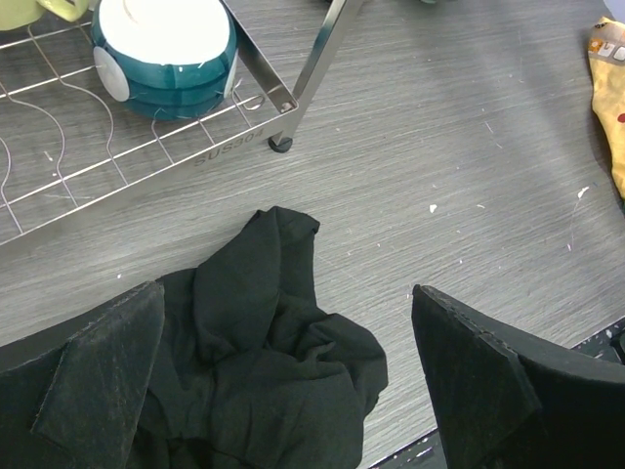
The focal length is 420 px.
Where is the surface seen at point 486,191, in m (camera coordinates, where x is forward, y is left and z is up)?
(0.489, -0.198, 0.049)

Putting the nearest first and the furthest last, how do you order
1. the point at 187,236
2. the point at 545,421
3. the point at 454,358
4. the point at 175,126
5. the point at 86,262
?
1. the point at 545,421
2. the point at 454,358
3. the point at 86,262
4. the point at 187,236
5. the point at 175,126

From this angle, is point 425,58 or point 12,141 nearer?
point 12,141

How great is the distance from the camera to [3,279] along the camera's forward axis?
0.30m

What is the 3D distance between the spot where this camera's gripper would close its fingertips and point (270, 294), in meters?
0.17

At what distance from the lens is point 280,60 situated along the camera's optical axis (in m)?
0.45

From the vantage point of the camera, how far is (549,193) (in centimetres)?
52.3

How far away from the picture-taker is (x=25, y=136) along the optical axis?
1.105 ft

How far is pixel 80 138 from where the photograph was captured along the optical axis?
1.154 ft

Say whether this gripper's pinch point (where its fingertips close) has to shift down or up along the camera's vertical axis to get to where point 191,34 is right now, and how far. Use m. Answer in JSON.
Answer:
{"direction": "up", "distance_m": 0.159}

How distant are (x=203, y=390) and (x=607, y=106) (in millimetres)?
632

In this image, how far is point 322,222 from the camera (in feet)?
1.33

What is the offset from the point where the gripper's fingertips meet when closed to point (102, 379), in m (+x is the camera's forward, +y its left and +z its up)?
(-0.052, 0.041, -0.016)

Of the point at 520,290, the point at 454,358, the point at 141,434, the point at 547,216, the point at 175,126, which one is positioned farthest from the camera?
the point at 547,216

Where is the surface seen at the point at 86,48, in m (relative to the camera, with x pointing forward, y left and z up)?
(0.379, 0.210, 0.172)

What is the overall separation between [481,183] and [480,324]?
427 mm

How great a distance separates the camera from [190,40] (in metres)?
0.29

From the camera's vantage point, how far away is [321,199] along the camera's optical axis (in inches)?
16.26

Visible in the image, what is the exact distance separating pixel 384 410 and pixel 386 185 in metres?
0.22

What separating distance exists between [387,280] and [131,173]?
253mm

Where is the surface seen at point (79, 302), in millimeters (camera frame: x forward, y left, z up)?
(313, 178, -52)

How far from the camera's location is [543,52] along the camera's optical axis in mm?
614

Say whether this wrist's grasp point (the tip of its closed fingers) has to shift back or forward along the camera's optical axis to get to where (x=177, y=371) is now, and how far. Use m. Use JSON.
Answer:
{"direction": "forward", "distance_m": 0.105}

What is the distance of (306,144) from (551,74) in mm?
405

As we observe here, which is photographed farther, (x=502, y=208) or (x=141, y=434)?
(x=502, y=208)

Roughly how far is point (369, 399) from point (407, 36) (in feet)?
1.44

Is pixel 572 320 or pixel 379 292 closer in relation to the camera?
pixel 379 292
